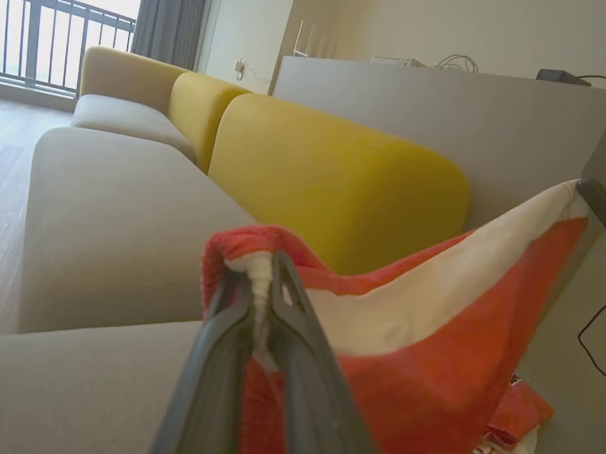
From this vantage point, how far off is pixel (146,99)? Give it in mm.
Close to 2347 mm.
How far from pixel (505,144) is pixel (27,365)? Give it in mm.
Just about 990 mm.
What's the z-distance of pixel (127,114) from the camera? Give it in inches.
Somewhere near 71.0 in.
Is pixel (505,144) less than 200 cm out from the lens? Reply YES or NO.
YES
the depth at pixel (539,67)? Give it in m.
1.131 m from the camera.
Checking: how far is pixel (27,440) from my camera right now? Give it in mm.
Roughly 273 mm from the viewpoint.
